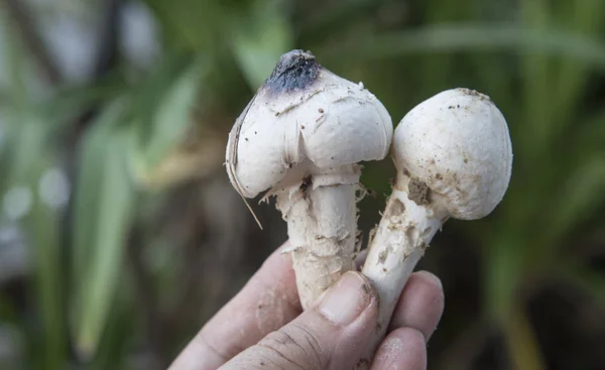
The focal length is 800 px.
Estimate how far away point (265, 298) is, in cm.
30.3
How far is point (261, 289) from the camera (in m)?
0.306
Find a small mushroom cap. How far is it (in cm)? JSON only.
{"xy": [305, 127], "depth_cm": 23.5}
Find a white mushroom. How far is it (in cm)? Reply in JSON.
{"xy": [437, 183], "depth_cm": 24.7}
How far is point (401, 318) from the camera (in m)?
0.275
